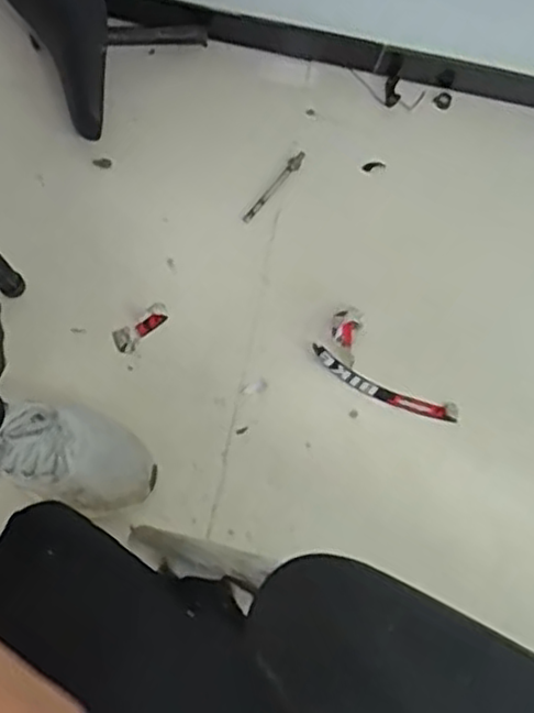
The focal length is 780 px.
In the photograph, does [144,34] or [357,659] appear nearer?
[357,659]

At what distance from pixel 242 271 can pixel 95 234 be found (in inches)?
6.96

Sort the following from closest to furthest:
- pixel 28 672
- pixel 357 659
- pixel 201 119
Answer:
pixel 357 659, pixel 28 672, pixel 201 119

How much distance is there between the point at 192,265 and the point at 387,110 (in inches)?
12.34

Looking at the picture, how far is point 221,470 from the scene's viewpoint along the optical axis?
0.834 metres

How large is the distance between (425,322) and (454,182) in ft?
0.575

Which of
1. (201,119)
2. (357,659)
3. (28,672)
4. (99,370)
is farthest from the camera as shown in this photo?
(201,119)

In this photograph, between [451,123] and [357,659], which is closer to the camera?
[357,659]

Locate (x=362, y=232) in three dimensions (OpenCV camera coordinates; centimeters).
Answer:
(11.5, -15.3, 98.7)

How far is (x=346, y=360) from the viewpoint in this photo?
87.5 cm

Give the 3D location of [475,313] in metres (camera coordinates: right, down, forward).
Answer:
(0.249, -0.053, 0.986)

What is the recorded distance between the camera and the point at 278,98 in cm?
97.8

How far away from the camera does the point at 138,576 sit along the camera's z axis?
0.362 meters

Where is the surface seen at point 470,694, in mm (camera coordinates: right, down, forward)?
(45, 76, 183)

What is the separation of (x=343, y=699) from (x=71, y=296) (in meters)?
0.733

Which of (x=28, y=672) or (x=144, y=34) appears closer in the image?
(x=28, y=672)

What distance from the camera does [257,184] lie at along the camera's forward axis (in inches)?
36.85

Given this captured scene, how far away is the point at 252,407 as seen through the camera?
85.0cm

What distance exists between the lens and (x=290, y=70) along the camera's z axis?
38.60 inches

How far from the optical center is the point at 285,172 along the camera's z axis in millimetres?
942

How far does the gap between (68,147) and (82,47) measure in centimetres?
11.6

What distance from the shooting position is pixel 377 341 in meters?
0.987

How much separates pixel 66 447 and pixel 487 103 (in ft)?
2.215
